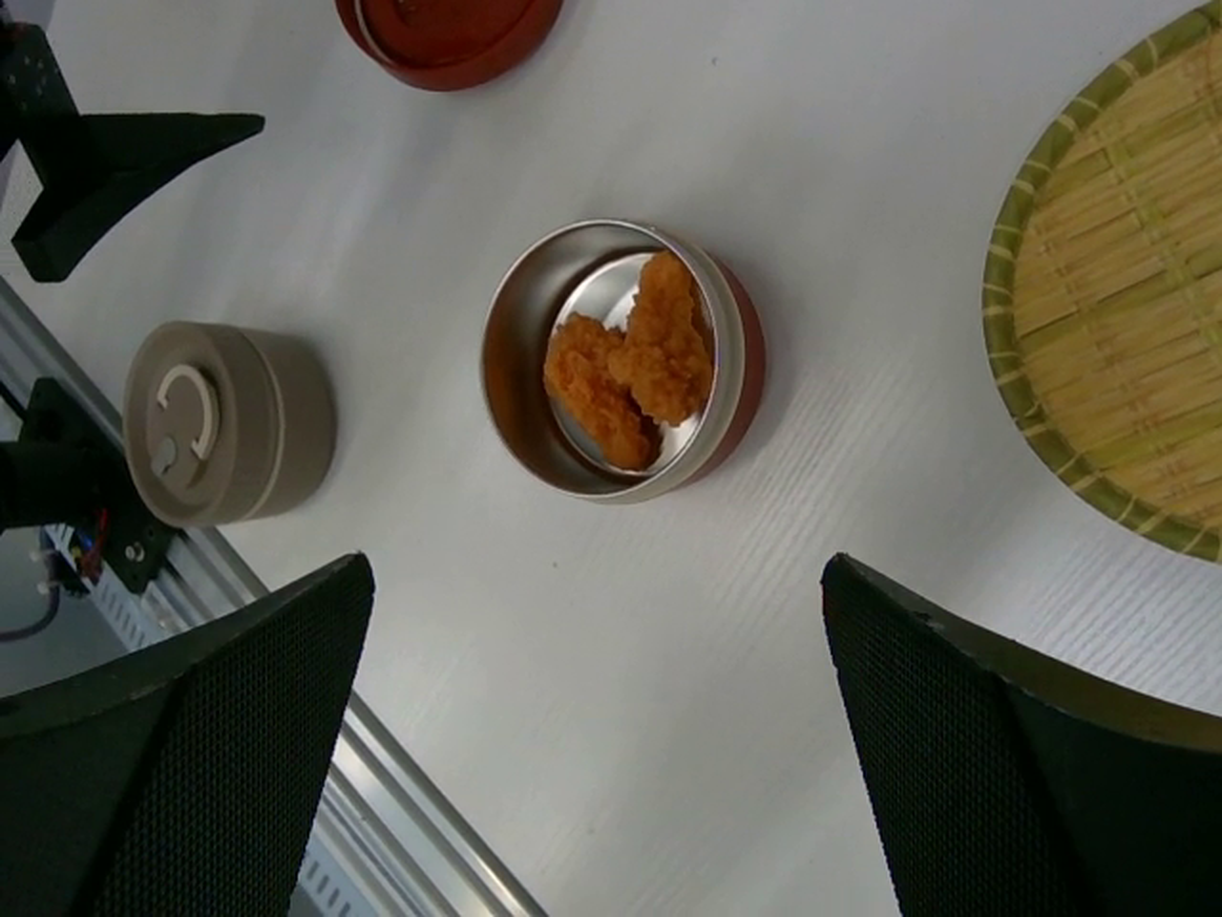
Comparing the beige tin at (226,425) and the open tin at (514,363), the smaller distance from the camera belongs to the open tin.
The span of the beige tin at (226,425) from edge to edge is 129 mm.
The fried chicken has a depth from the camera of 296 mm.
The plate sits 246 mm from the camera.
